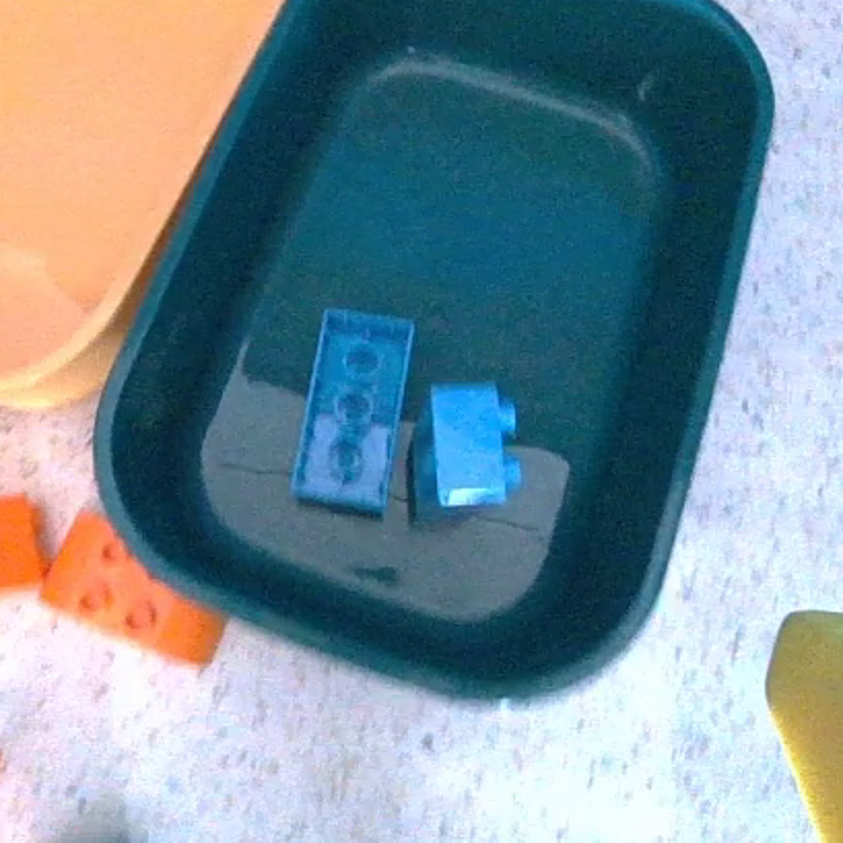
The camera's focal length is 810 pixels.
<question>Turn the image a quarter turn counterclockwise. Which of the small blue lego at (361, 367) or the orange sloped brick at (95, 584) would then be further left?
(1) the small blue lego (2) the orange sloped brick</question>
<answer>1</answer>
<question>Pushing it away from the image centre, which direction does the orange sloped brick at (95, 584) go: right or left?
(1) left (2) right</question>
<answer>1</answer>
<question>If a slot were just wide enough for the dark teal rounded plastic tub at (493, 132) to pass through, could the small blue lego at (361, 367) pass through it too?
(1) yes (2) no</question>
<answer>1</answer>
